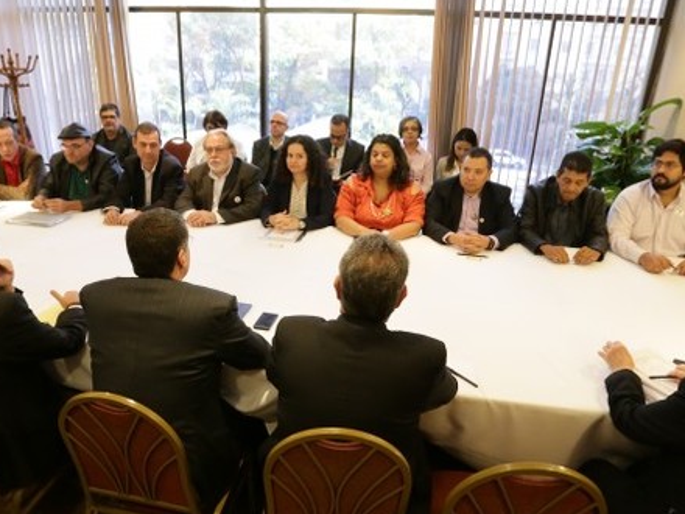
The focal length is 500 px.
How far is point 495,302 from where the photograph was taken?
1.99m

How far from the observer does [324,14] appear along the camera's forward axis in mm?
5327

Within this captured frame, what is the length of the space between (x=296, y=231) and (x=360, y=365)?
161cm

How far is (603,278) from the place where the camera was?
7.58ft

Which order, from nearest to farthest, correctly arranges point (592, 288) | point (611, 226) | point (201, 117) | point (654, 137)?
1. point (592, 288)
2. point (611, 226)
3. point (654, 137)
4. point (201, 117)

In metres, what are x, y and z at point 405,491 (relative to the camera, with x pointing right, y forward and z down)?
(0.15, 1.21, 0.57)

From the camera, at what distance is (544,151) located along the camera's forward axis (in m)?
5.40

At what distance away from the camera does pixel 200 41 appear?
18.5 feet

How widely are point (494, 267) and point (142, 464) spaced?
1.73 metres

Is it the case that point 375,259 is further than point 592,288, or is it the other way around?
point 592,288

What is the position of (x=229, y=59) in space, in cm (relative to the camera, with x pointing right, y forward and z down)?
(-127, 567, -219)

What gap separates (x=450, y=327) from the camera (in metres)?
1.77

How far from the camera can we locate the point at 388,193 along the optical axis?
9.42ft

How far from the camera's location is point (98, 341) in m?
1.39

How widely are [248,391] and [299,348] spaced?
0.39 meters

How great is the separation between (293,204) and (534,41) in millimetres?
3518

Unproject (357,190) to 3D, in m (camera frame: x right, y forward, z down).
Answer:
(0.08, 2.89, -0.37)

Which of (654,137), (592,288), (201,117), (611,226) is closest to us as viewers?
(592,288)

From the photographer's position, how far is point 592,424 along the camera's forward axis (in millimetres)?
1417

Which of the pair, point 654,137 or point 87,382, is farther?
point 654,137

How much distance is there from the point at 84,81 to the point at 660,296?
6.16 m

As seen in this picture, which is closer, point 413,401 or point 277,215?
point 413,401

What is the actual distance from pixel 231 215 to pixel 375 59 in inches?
130
